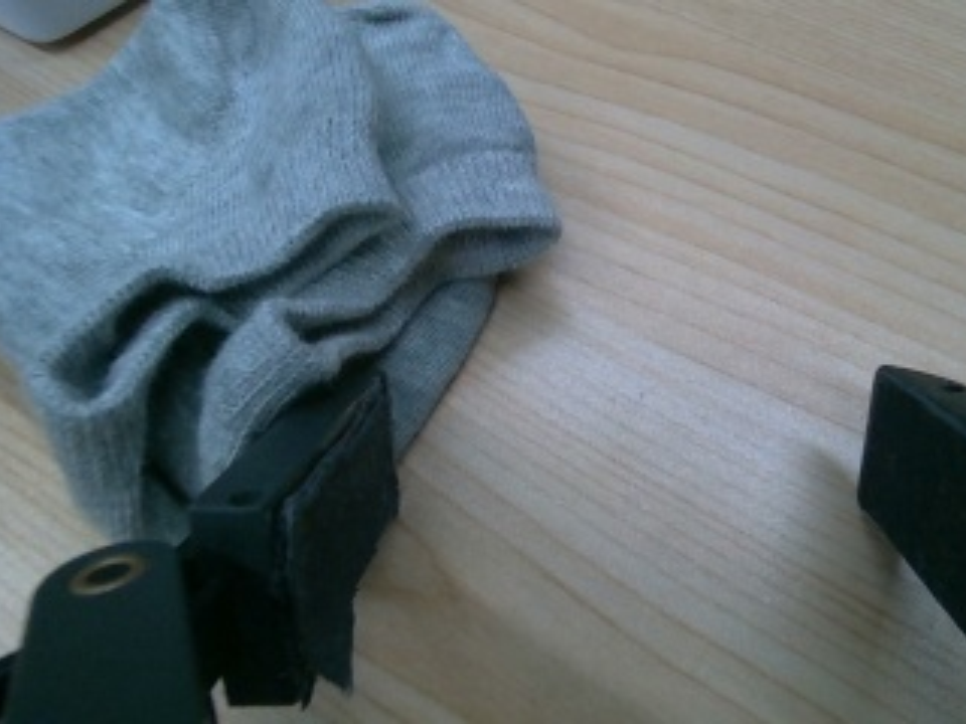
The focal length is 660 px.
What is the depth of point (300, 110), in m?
0.093
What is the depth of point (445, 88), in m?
0.108
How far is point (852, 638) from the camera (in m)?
0.093
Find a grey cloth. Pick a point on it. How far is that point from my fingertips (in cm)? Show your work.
Where the fingertips would meet: at (627, 400), depth ≈ 11.2 cm
Grey cloth: at (246, 218), depth ≈ 9.5 cm
Forward = object depth - fingertip depth = 9.5 - 11.2 = -1.7 cm
Right of the fingertips ≈ -5.7 cm
Down from the fingertips ≈ -2.7 cm
Straight-line distance = sqrt(forward^2 + right^2 + down^2) = sqrt((-1.7)^2 + (-5.7)^2 + (-2.7)^2) = 6.5 cm
